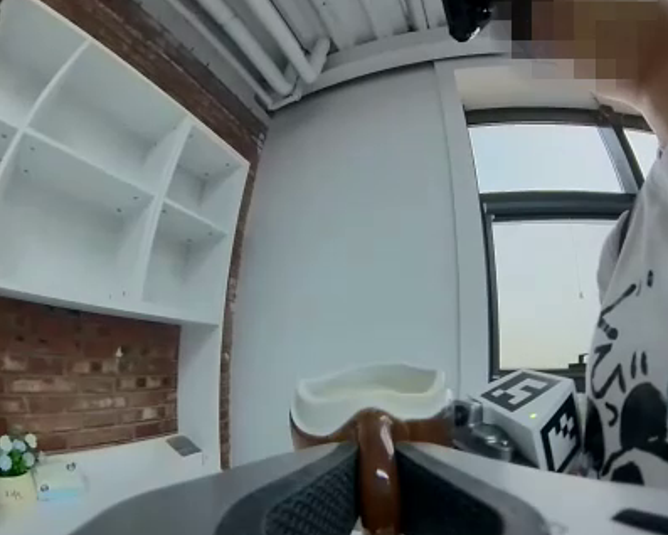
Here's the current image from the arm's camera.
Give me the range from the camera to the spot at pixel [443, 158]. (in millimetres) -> Around 1047 mm.
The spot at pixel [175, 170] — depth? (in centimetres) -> Around 100.0 cm.
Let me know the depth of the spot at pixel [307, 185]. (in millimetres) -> Around 1347 mm.
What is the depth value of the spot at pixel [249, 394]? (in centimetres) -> Around 111.7 cm.
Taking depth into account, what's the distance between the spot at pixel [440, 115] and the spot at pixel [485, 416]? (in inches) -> Around 54.6 in.
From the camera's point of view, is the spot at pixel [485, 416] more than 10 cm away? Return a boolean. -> True
